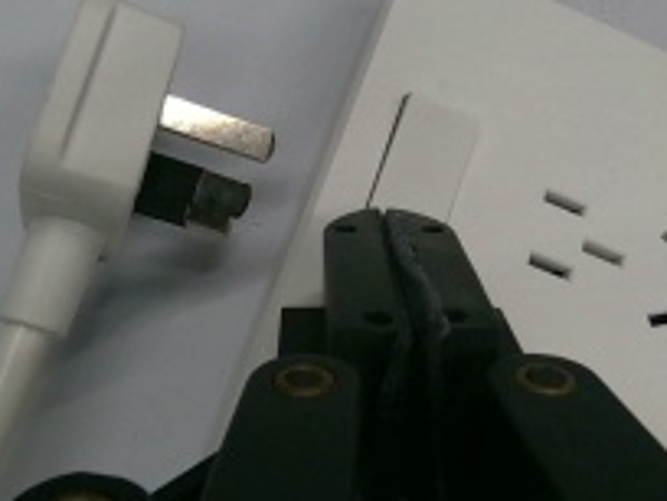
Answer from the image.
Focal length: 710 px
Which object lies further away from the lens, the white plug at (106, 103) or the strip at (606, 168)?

The strip is further.

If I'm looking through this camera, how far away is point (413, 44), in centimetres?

13 cm.

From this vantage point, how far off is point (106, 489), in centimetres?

6 cm.

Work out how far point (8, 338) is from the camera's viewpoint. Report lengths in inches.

About 4 in.

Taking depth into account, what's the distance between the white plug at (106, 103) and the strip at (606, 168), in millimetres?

approx 87 mm

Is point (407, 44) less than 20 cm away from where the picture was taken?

yes

